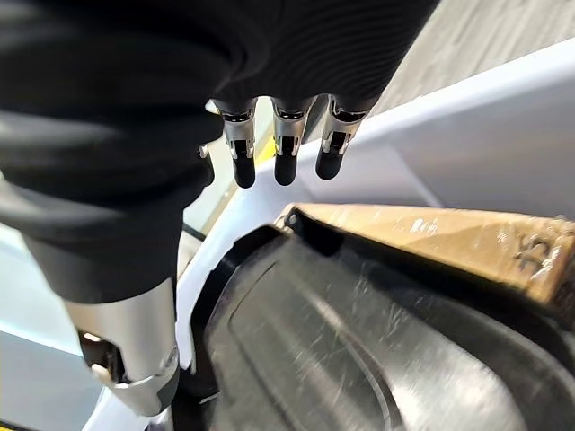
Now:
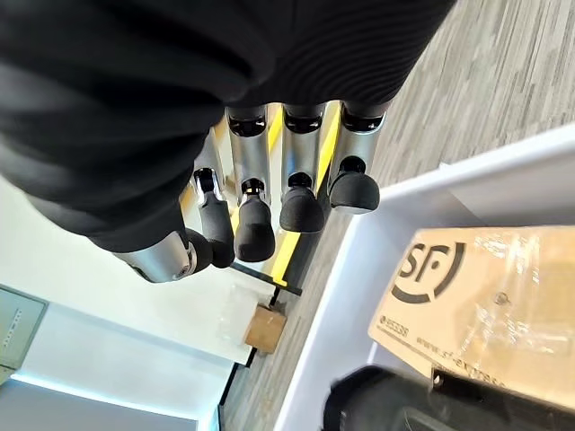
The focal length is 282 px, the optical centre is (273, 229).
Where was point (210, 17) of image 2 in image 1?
on the gripper
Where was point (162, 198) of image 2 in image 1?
on the gripper
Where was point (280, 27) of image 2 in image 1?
on the gripper
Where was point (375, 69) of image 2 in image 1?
on the gripper
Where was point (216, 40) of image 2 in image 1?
on the gripper
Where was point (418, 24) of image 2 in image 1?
on the gripper
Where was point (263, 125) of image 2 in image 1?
on the gripper
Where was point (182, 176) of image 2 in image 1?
on the gripper
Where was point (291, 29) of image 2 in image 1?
on the gripper
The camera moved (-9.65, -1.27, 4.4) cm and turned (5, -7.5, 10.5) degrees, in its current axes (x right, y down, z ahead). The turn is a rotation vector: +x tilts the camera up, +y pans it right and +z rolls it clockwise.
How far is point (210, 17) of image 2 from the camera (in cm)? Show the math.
Same point in image 1: it moves with the camera, so can't triangulate
Depth by eye ≈ 4.3 cm
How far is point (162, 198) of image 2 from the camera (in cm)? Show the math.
Same point in image 1: it moves with the camera, so can't triangulate
Depth by eye ≈ 6.7 cm
